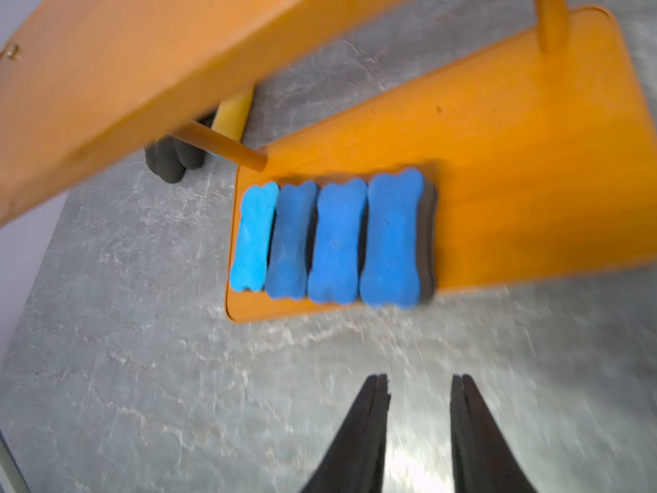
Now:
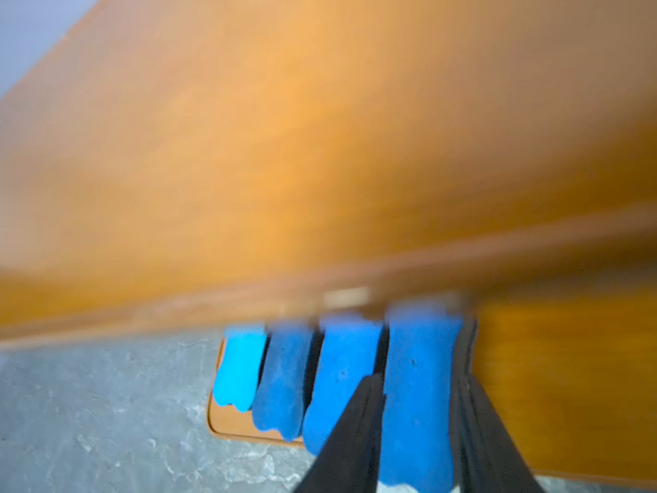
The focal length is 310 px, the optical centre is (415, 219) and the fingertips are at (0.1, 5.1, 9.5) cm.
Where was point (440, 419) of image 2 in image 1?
[409, 254]
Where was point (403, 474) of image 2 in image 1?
[385, 296]
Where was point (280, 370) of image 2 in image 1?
[284, 253]
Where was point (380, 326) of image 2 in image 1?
[361, 204]
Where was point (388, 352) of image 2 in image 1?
[368, 221]
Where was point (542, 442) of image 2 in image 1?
[484, 265]
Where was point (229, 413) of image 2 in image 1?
[246, 297]
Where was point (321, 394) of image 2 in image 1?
[319, 261]
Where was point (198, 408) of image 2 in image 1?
[219, 309]
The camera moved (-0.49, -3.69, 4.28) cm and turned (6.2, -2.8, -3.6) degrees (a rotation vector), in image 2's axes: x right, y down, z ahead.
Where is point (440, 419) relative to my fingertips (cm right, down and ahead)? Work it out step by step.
Same point in image 1: (409, 254)
Lens distortion: small
With the camera's turn undone = (409, 254) rotated by (-6.2, 2.8, 3.6) degrees = (421, 289)
Disparity in y = 289 - 419 = -130 px
Pixels from centre = 289 - 219 = 70 px
Depth = (focal length × move down - pixels from centre × move ahead) / disparity = (310 × (-3.69) - 70 × 4.28) / (-130) = (-1143.9 - 299.6) / (-130) = -1443.5 / (-130) = 11.1 cm
Right of the camera ≈ 0.9 cm
Down from the camera ≈ 6.7 cm
Offset = (right, down, depth) - fingertips = (0.9, 6.7, 11.1) - (0.1, 5.1, 9.5) = (0.8, 1.6, 1.6) cm
Between the fingers? no
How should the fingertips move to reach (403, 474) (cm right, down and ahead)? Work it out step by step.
Same point in image 1: (385, 296)
Lens distortion: small
With the camera's turn undone = (385, 296) rotated by (-6.2, 2.8, 3.6) degrees = (394, 331)
Disparity in y = 331 - 474 = -143 px
Pixels from centre = 331 - 219 = 112 px
Depth = (focal length × move down - pixels from centre × move ahead) / disparity = (310 × (-3.69) - 112 × 4.28) / (-143) = (-1143.9 - 479.36) / (-143) = -1623.26 / (-143) = 11.4 cm
Right of the camera ≈ -0.4 cm
Down from the camera ≈ 8.8 cm
Offset = (right, down, depth) - fingertips = (-0.4, 8.8, 11.4) - (0.1, 5.1, 9.5) = (-0.5, 3.7, 1.9) cm
Between the fingers? no
